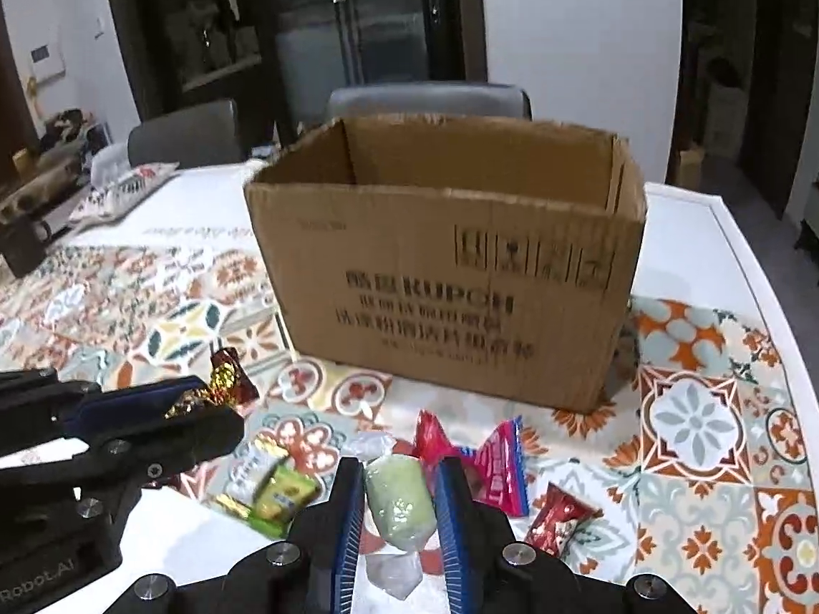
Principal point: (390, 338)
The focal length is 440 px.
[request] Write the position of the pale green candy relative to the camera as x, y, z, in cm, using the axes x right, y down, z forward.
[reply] (0.0, 3.9, 11.5)
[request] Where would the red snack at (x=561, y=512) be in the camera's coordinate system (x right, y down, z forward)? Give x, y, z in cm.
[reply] (8.7, 8.7, 21.5)
